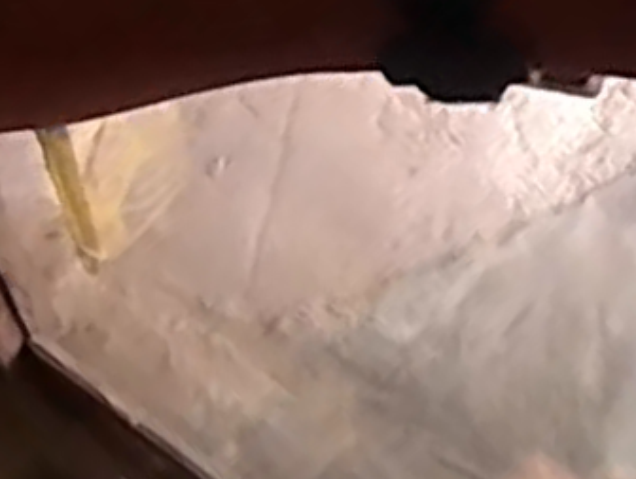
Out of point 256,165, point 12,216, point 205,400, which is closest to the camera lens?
point 12,216

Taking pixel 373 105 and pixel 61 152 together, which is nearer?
pixel 61 152

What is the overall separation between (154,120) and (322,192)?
0.808 feet

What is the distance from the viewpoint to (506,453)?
1.581m

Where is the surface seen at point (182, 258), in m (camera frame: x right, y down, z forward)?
(-0.183, 0.026, 1.710)

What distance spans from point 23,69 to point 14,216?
111.6cm

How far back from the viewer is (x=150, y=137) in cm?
166.9

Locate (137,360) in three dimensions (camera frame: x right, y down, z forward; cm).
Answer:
(-22.8, 15.3, 158.6)

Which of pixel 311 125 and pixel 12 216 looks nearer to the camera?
pixel 12 216

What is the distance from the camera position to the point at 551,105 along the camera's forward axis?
5.868 feet

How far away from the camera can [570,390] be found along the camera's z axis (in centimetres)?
161.7

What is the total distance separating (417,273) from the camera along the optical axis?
1686 mm

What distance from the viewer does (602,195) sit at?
1.751m

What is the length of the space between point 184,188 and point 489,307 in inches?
17.26

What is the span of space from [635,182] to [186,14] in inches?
59.95

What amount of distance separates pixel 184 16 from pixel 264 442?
1.295m

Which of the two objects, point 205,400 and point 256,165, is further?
point 256,165

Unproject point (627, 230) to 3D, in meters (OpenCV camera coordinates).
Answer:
(0.425, -0.013, 1.729)

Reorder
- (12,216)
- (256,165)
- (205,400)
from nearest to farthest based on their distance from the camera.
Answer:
(12,216) < (205,400) < (256,165)

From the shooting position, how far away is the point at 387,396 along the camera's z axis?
160.1 cm

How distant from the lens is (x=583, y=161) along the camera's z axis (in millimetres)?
1766

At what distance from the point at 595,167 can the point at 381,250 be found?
33.1 cm

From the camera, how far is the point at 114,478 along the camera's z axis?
152.1 cm
